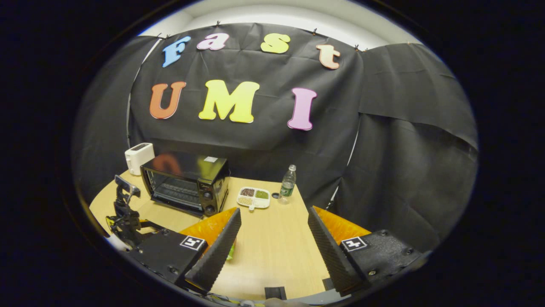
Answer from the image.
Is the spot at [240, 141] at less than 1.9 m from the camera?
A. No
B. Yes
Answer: B. Yes
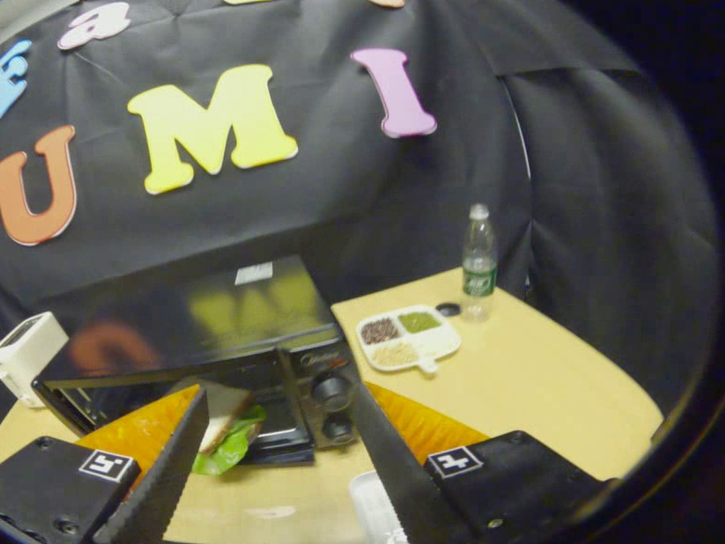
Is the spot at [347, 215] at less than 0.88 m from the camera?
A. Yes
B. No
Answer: A. Yes
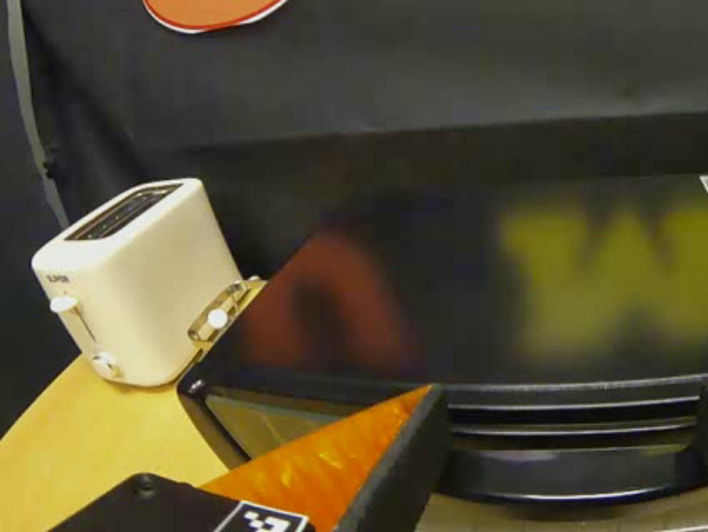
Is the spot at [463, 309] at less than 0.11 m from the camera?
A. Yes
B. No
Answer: B. No
